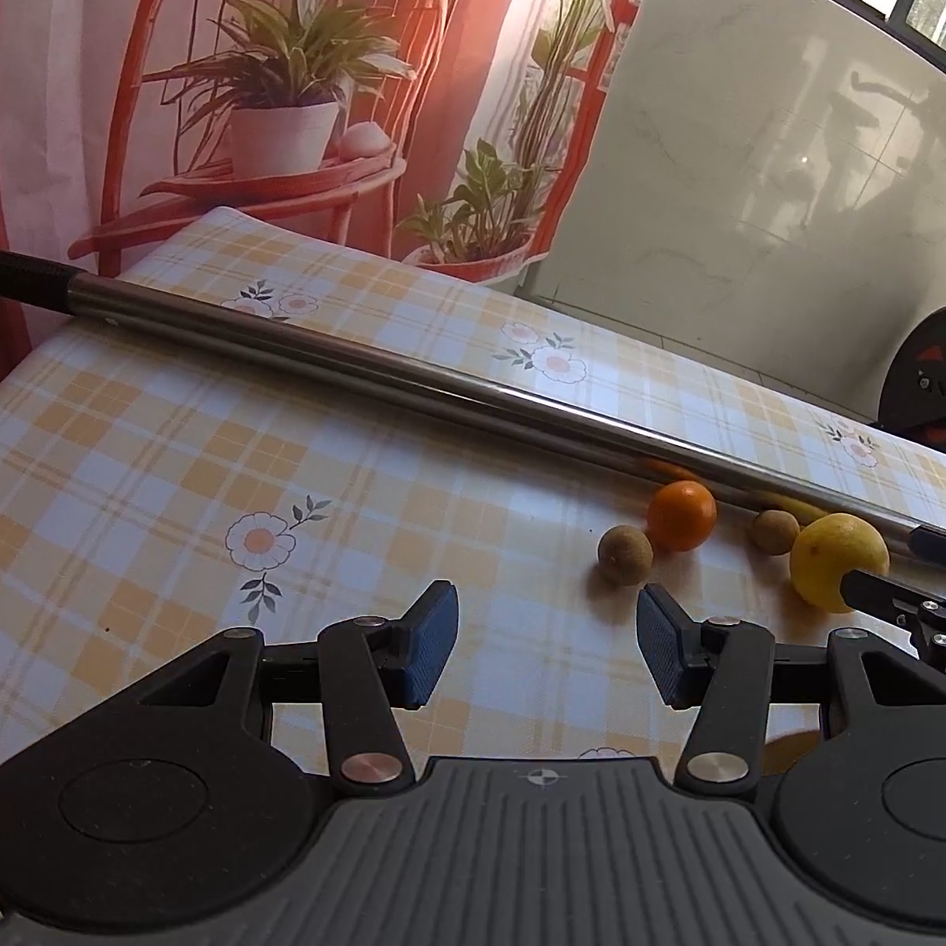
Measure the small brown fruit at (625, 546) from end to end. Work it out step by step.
True size ≈ 2.8 cm
Edge pixels: (625, 525), (625, 585)
Size in the image = 585 - 525 = 60 px
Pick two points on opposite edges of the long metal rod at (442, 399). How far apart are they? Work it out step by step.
True size ≈ 2.6 cm
Edge pixels: (437, 417), (451, 369)
Size in the image = sqrt((451 - 437)^2 + (417 - 369)^2) = 50 px
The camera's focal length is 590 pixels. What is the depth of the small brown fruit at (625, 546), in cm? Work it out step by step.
Depth = focal length * true size / size in the image = 590 * 2.8 / 60 = 27.5 cm
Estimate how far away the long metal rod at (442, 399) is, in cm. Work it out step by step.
Depth = focal length * true size / size in the image = 590 * 2.6 / 50 = 30.7 cm
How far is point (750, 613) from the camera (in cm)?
28.4
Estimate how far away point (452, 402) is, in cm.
30.2
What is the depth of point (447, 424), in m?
0.315
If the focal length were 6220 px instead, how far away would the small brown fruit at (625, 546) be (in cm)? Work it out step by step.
Depth = focal length * true size / size in the image = 6220 * 2.8 / 60 = 290.3 cm
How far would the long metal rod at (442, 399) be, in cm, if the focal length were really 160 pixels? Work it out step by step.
Depth = focal length * true size / size in the image = 160 * 2.6 / 50 = 8.3 cm
